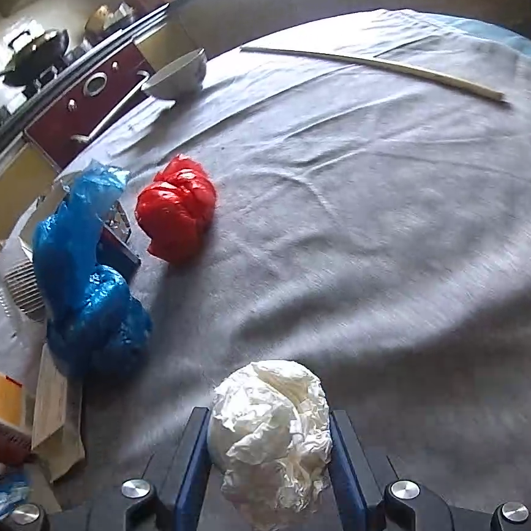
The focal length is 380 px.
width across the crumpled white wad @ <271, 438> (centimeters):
3.5
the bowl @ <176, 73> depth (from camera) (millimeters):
459
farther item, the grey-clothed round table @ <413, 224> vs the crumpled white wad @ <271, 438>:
grey-clothed round table
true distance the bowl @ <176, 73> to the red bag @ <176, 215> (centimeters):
37.6
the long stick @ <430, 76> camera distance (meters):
0.261
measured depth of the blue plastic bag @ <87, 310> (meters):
0.198
